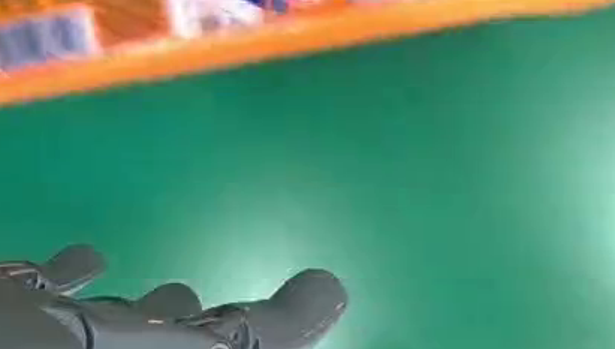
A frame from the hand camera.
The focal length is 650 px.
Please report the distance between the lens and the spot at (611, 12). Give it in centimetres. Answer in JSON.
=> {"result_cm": 27.8}
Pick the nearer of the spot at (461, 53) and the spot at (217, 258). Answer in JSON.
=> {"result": "spot at (461, 53)"}
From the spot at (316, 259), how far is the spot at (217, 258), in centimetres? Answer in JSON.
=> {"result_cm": 5.6}
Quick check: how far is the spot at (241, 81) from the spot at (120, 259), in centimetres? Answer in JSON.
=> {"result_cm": 12.8}
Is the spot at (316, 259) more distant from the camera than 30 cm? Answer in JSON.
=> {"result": true}
